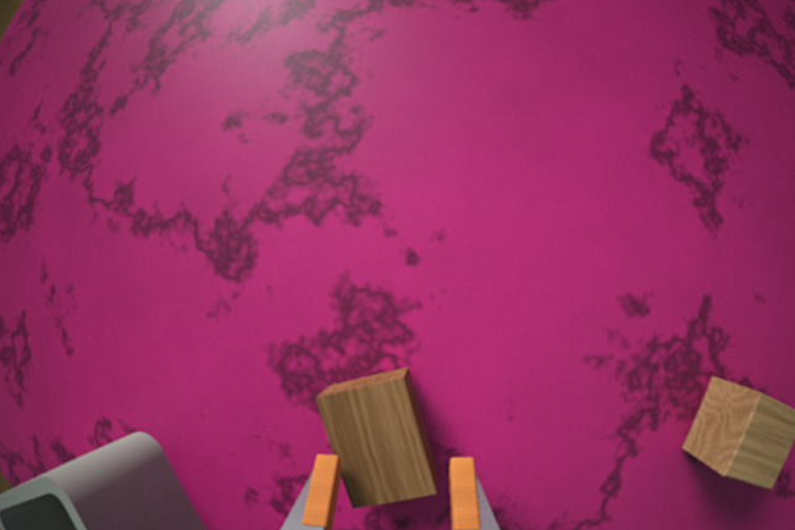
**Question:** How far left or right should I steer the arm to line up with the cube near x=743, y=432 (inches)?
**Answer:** Right: 5.2 inches.

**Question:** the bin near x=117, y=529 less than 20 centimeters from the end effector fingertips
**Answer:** Yep.

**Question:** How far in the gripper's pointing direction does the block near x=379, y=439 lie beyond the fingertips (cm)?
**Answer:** 0.6 centimeters.

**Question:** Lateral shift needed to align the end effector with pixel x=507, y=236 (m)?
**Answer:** Right: 0.042 meters.

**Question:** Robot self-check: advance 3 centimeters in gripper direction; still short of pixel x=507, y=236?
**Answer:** Yep.

